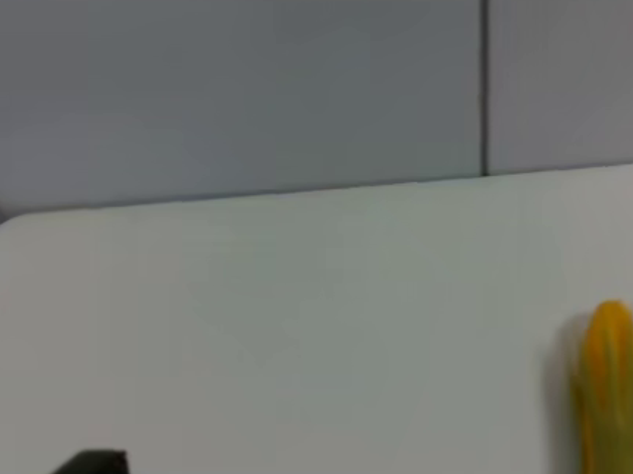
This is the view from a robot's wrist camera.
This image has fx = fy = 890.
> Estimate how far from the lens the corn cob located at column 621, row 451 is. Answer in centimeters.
48.9
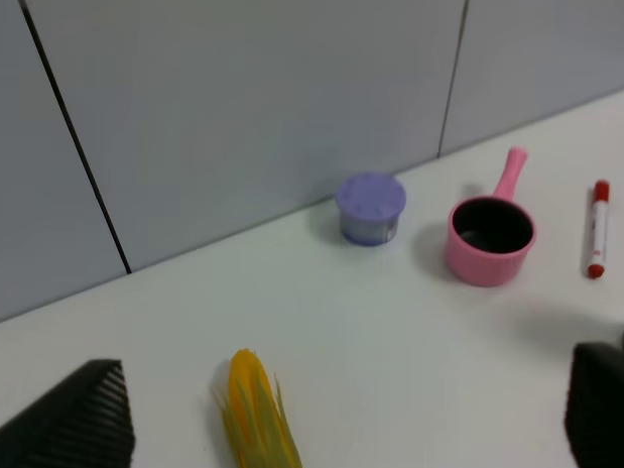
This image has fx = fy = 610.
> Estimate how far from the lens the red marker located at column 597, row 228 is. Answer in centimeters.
67.9
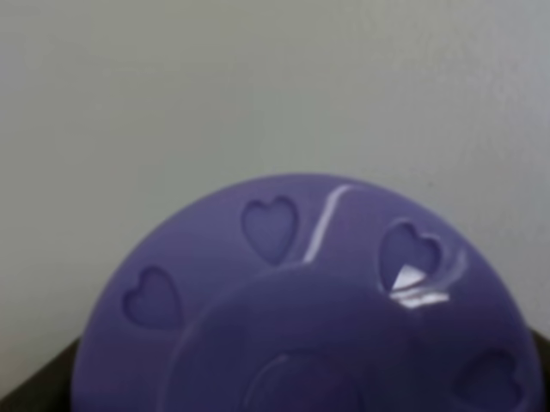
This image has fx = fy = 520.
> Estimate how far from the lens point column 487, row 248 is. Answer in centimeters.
11.6
